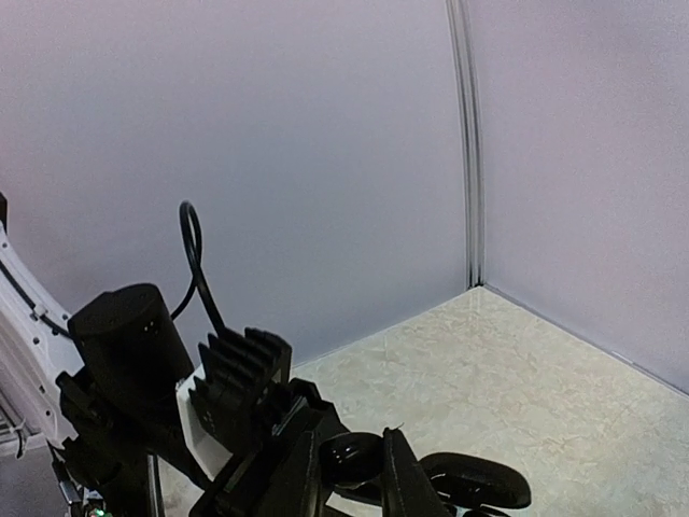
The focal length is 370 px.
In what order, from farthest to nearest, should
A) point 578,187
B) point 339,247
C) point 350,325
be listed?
point 350,325, point 339,247, point 578,187

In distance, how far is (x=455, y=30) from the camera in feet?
1.993

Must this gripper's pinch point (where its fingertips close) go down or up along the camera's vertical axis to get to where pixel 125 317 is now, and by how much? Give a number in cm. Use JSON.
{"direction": "up", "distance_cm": 2.0}

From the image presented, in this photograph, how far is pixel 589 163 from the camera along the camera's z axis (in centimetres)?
47.7

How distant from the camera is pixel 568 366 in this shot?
0.499m

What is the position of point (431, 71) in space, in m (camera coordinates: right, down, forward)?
(0.162, -0.352, 0.626)

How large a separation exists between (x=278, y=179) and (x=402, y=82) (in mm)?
286

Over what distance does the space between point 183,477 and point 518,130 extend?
0.780 meters

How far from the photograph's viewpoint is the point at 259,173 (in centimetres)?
55.2

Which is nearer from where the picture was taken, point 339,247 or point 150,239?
point 150,239

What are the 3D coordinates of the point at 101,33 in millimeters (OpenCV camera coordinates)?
(-349, -319, 377)

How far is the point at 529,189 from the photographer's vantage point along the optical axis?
24.07 inches

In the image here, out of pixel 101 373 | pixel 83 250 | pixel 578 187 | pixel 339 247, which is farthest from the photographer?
pixel 339 247

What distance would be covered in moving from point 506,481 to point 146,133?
558 millimetres

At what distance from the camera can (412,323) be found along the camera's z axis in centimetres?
69.3

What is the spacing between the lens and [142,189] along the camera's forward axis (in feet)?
1.572

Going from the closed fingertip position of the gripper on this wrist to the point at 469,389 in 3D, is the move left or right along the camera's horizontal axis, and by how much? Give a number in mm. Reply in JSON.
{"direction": "right", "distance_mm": 186}

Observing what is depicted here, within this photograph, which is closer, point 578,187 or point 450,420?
point 450,420

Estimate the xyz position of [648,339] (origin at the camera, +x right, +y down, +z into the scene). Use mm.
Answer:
(487, 133, 441)

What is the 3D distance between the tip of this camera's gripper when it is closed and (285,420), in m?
0.096

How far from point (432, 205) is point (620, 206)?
36.8cm

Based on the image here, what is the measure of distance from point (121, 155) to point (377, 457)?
0.534 meters

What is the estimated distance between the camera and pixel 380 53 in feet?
1.875

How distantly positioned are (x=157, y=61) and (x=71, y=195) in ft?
0.761

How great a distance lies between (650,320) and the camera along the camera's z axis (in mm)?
434

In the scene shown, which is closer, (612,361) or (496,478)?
(496,478)

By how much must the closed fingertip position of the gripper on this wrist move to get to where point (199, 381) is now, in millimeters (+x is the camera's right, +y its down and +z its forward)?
(-49, -12, 16)
